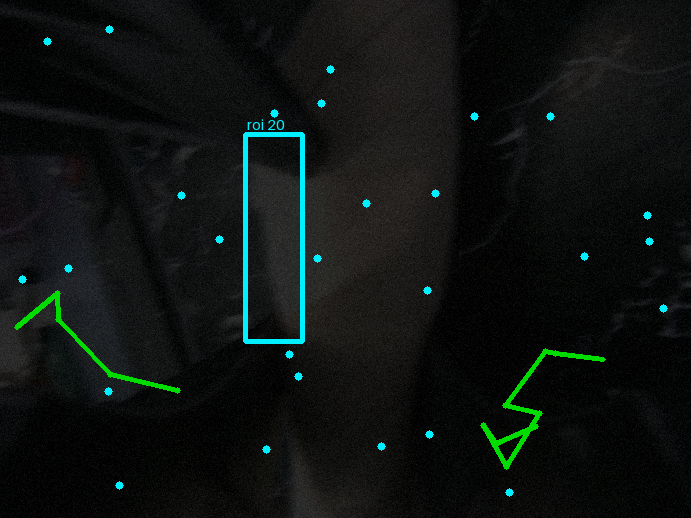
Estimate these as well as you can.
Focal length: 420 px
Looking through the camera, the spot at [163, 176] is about 28 cm away.
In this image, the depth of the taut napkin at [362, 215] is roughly 10 cm.
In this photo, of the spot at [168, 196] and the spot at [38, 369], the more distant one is the spot at [38, 369].
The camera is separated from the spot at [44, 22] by 8 cm.
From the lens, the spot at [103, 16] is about 7 cm away.
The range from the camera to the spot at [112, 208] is 36 cm.
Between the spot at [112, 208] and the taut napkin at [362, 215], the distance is 33 cm.
